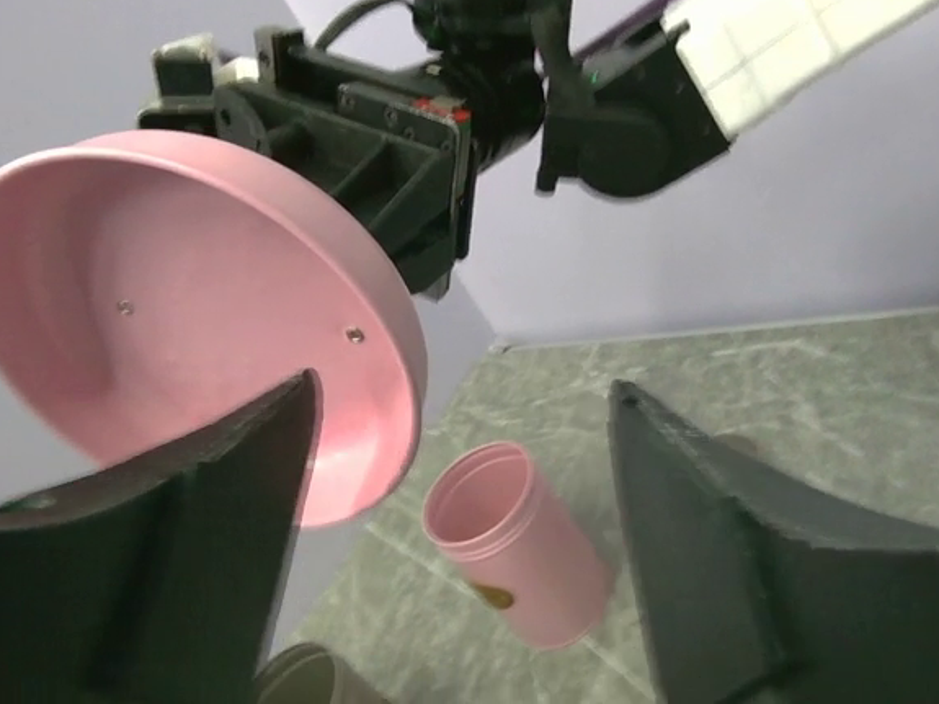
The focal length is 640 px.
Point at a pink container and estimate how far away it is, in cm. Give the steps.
Position in the image: (526, 569)
Endpoints: (454, 464), (588, 631)
Apparent size = √((588 − 454)² + (631 − 464)²) = 214 px
Actual size ≈ 18.6 cm
Distance from the camera = focal length × actual size ÷ apparent size = 640 × 18.6 ÷ 214 = 55.6 cm
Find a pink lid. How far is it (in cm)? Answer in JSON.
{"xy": [159, 275], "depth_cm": 16.2}
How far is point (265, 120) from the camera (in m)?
0.233
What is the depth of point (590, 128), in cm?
26.8
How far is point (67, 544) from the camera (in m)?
0.063
